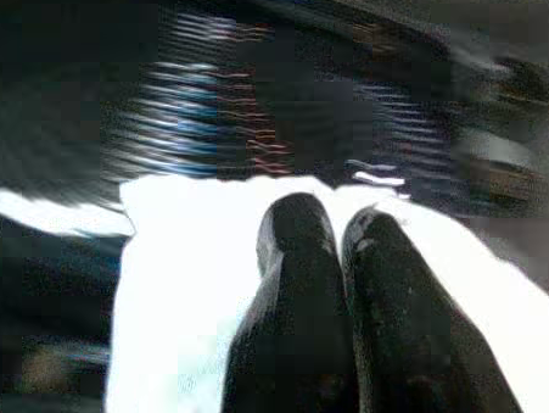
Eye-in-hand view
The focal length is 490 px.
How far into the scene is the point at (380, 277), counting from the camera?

About 7.0 centimetres.

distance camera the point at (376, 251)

About 7.6 centimetres.

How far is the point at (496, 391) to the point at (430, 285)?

About 1.6 centimetres.

